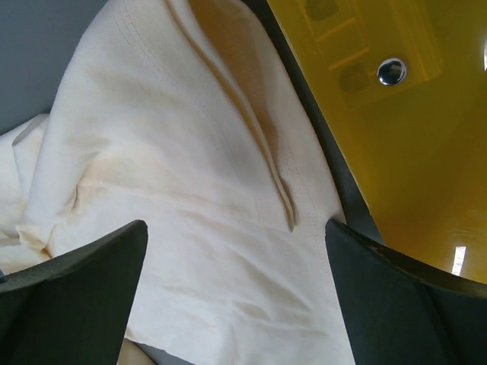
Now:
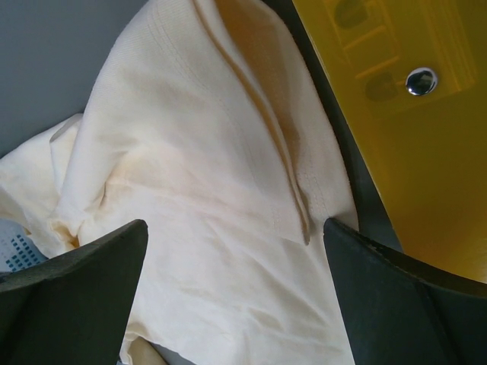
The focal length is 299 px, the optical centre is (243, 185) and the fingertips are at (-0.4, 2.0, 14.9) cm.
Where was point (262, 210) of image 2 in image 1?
[245, 202]
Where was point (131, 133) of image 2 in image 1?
[102, 133]
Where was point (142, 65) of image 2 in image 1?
[111, 64]
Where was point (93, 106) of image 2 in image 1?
[60, 108]
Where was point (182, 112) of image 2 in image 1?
[156, 111]
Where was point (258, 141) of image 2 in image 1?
[237, 136]
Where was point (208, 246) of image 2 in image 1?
[189, 243]
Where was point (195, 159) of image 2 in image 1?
[173, 156]
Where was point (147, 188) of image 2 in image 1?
[122, 189]
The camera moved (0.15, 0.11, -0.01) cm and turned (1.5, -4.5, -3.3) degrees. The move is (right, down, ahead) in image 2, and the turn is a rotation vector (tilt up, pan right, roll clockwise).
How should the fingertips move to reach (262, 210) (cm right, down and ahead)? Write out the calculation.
Same point in image 1: (245, 202)
Lens distortion: small
Without the rotation = (245, 202) rotated by (-1.5, 4.5, 3.3) degrees = (267, 211)
Disparity in x = 267 - 262 = 5 px, too small to triangulate
Estimated depth ≈ 16.4 cm
Right of the camera = (x - centre x) × depth / focal length = (262 - 243) × 16.4 / 299 = 1.0 cm
Down from the camera = (y - centre y) × depth / focal length = (210 - 185) × 16.4 / 299 = 1.4 cm
From the fingertips = (right, down, depth) - fingertips = (1.0, 1.4, 16.4) - (-0.4, 2.0, 14.9) = (1.4, -0.6, 1.5) cm
Between the fingers? maybe
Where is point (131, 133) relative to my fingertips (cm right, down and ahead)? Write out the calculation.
Same point in image 1: (102, 133)
Lens distortion: small
Without the rotation = (102, 133) rotated by (-1.5, 4.5, 3.3) degrees = (133, 136)
Disparity in y = 136 - 133 = 3 px, too small to triangulate
Estimated depth ≈ 17.8 cm
Right of the camera = (x - centre x) × depth / focal length = (131 - 243) × 17.8 / 299 = -6.7 cm
Down from the camera = (y - centre y) × depth / focal length = (133 - 185) × 17.8 / 299 = -3.1 cm
From the fingertips = (right, down, depth) - fingertips = (-6.7, -3.1, 17.8) - (-0.4, 2.0, 14.9) = (-6.3, -5.1, 2.9) cm
Between the fingers? no
